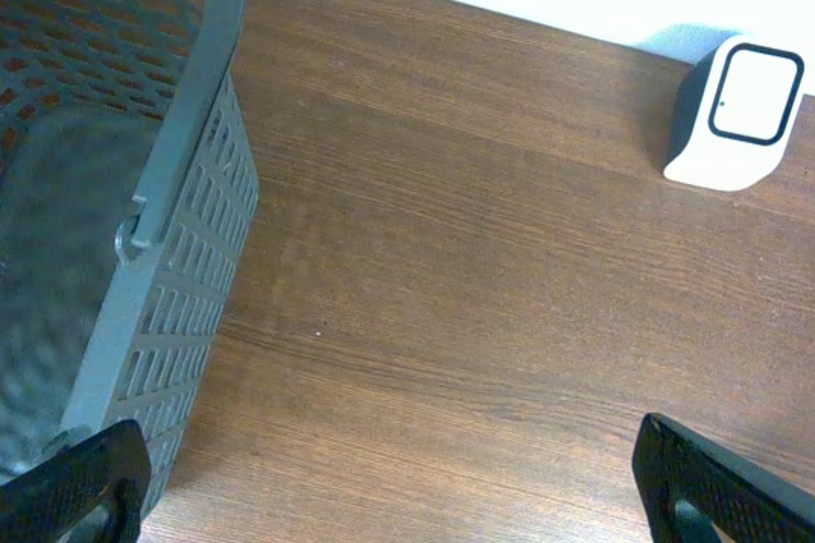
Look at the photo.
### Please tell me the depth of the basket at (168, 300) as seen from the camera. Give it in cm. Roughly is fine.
29 centimetres

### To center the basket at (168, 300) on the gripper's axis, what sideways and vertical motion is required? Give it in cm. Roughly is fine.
left by 13 centimetres, down by 7 centimetres

